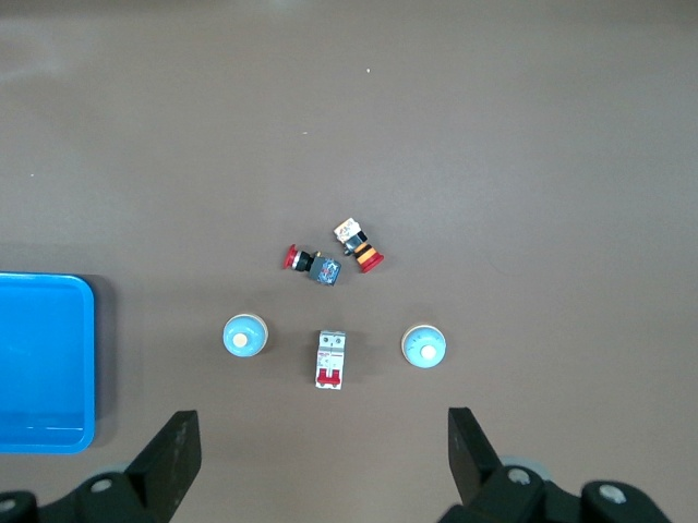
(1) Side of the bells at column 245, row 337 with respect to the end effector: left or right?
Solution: The bells at column 245, row 337? left.
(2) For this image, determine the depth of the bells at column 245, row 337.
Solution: 58.6cm.
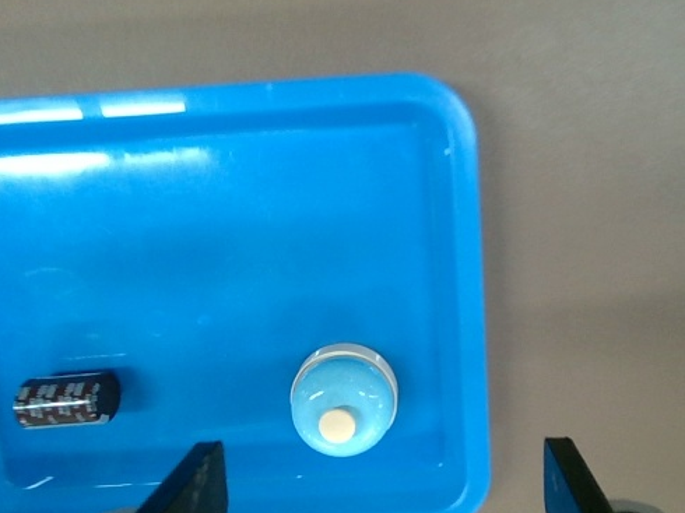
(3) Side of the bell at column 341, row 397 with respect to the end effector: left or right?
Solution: The bell at column 341, row 397? left.
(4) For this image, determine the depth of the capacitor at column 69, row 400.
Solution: 30.7cm.
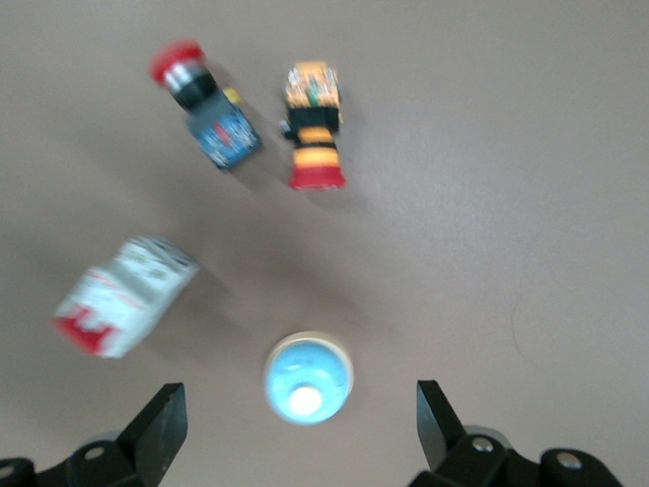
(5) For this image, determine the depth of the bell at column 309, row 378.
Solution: 26.6cm.
